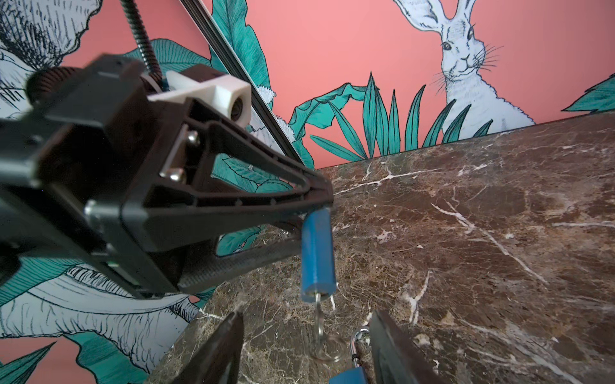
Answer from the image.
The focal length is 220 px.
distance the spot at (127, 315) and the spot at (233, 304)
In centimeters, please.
25cm.
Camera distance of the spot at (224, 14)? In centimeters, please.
60cm.
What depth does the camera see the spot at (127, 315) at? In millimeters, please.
496mm.
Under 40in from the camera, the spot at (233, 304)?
Yes.
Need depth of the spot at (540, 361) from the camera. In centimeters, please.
18cm.
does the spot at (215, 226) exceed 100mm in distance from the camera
No.
